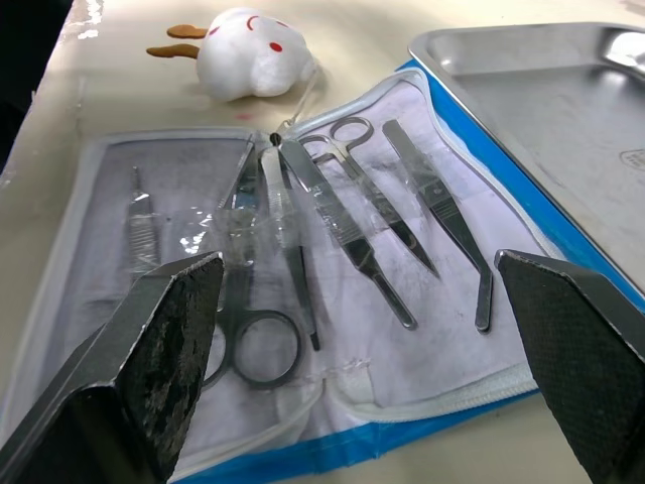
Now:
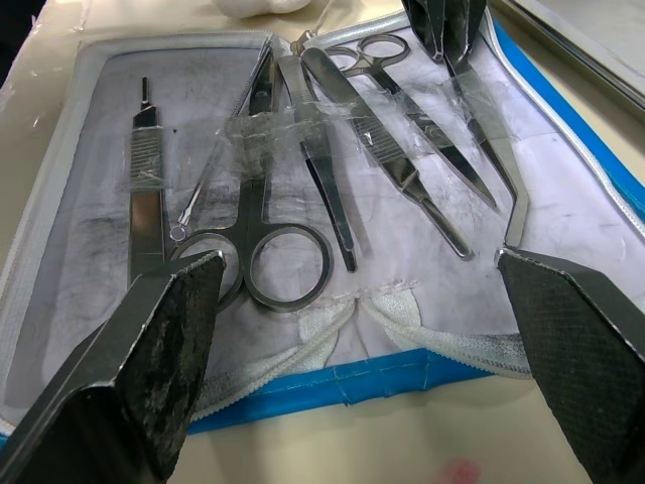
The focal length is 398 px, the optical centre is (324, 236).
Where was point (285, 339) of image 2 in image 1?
[266, 415]
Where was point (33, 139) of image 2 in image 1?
[39, 223]
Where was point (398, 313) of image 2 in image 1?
[356, 390]
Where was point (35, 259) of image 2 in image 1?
[44, 341]
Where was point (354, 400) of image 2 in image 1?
[322, 470]
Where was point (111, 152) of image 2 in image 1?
[111, 239]
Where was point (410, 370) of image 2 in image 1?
[367, 440]
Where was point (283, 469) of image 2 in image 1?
out of view
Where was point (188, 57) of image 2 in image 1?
[180, 147]
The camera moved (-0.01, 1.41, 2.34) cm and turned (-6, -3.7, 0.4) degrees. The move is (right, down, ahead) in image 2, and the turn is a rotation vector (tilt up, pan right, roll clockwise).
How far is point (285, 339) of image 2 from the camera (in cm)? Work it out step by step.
In image 1: (266, 415)
Lens distortion: small
Without the rotation = (266, 415) rotated by (6, 3.7, -0.4) degrees = (295, 366)
Disparity in y = 366 - 339 = 27 px
Pixels from centre = 366 - 236 = 130 px
Depth = (focal length * move down - pixels from centre * move ahead) / disparity = (398 * 1.41 - 130 * 2.34) / 27 = (561.18 - 304.2) / 27 = 256.98 / 27 = 9.5 cm
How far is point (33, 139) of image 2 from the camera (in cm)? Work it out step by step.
In image 1: (39, 223)
Lens distortion: small
Without the rotation = (39, 223) rotated by (6, 3.7, -0.4) degrees = (74, 184)
Disparity in y = 184 - 139 = 45 px
Pixels from centre = 184 - 236 = -52 px
Depth = (focal length * move down - pixels from centre * move ahead) / disparity = (398 * 1.41 - (-52) * 2.34) / 45 = (561.18 - (-121.68)) / 45 = 682.86 / 45 = 15.2 cm
